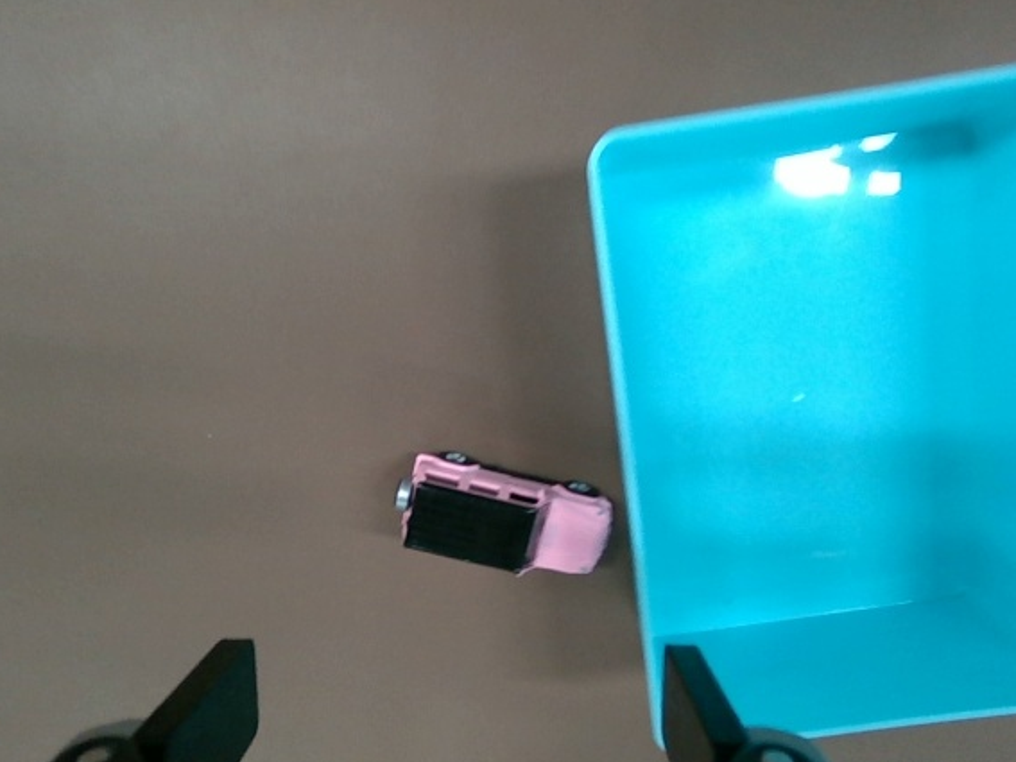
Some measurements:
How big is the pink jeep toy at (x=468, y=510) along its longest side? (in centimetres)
I'd say 12.9 centimetres.
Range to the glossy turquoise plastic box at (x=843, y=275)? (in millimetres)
The glossy turquoise plastic box at (x=843, y=275) sits about 414 millimetres away.
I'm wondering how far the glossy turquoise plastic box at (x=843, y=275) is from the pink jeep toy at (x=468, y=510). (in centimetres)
26.4 centimetres or so.
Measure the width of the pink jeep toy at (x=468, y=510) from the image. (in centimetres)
About 5.7 centimetres across.
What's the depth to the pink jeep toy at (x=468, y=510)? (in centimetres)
Roughly 40.3 centimetres from the viewpoint.
